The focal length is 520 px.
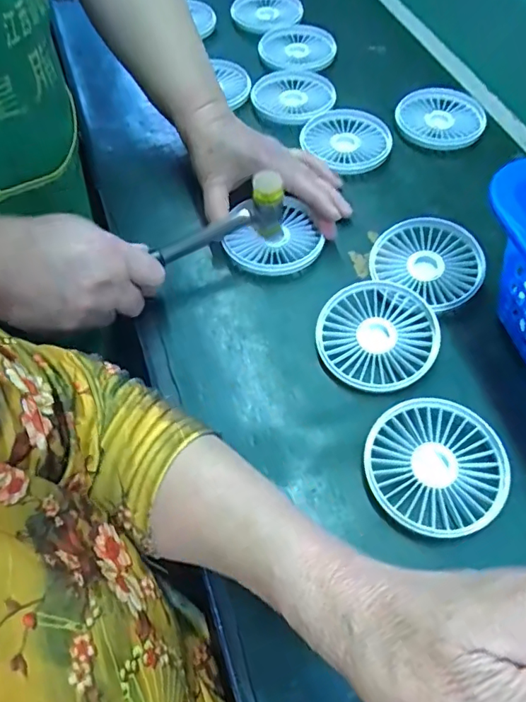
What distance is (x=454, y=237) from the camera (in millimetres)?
433

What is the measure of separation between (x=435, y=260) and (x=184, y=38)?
1.512 feet

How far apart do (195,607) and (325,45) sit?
0.606 m

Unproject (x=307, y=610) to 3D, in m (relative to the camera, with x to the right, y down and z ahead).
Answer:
(0.017, 0.100, 0.199)

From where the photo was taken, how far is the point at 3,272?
0.325 m

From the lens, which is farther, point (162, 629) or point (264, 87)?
point (264, 87)

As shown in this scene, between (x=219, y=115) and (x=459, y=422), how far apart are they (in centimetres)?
33.1

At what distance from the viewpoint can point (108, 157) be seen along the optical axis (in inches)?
21.20

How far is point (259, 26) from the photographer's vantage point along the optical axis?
68.8 centimetres

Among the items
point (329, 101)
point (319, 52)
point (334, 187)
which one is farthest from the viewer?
point (319, 52)

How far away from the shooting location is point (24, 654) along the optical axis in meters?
0.173

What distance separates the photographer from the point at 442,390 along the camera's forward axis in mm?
370

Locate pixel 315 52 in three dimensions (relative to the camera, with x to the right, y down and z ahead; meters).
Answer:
(0.062, -0.352, 0.612)

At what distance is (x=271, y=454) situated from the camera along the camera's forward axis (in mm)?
351

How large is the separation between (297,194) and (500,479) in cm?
26.5

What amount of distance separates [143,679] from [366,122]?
509 mm

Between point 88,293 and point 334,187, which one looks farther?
point 334,187

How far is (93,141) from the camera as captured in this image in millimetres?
538

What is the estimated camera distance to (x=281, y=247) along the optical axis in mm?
455

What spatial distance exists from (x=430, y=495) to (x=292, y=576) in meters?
0.157

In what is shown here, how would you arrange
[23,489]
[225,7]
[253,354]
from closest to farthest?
[23,489], [253,354], [225,7]

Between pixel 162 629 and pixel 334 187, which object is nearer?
pixel 162 629

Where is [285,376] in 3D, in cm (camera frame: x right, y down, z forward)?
(1.7, 1.9, 39.2)
